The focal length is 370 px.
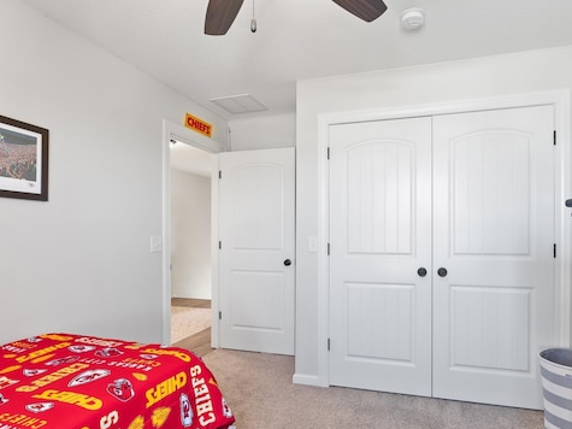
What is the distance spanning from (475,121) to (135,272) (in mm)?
2639

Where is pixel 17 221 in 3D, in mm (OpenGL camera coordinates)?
(-1363, -36, -1951)

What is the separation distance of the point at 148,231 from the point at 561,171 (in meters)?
2.92

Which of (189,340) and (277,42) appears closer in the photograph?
(277,42)

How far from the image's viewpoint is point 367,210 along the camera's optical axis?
2766mm

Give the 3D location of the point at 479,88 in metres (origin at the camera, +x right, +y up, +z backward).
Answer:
(1.35, 0.88, -2.53)

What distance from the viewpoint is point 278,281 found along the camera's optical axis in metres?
3.67

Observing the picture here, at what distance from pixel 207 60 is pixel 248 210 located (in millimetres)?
1526

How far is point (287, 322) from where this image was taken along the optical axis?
11.9 ft

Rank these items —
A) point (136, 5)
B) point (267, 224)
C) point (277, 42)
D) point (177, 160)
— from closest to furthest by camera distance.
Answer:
1. point (136, 5)
2. point (277, 42)
3. point (267, 224)
4. point (177, 160)

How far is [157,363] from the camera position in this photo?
1528 millimetres

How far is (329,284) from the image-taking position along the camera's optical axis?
286cm

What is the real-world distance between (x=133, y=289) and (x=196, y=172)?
4517 millimetres

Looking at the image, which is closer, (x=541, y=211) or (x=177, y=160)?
(x=541, y=211)

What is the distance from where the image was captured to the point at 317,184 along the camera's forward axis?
9.48ft

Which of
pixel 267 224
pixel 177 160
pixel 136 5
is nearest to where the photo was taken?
pixel 136 5

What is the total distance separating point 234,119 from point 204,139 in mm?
566

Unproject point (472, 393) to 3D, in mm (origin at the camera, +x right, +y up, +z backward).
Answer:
(1311, -1254, -2487)

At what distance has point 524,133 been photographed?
7.94 ft

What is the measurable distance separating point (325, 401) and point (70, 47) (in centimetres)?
279

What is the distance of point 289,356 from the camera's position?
3596 millimetres

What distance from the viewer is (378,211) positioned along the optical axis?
2737mm

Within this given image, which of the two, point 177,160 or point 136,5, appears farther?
point 177,160
